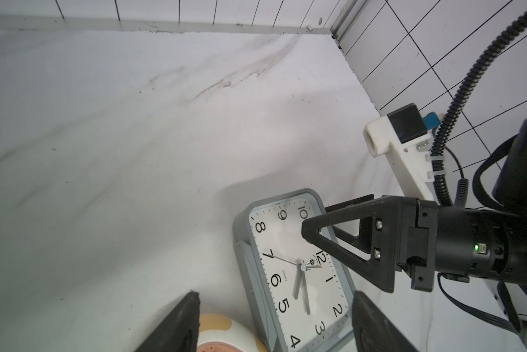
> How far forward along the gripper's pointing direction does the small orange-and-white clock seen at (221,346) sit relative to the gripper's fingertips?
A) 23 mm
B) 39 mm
A
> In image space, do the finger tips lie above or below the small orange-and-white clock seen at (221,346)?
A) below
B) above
B
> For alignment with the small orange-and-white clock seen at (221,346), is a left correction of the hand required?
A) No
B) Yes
B
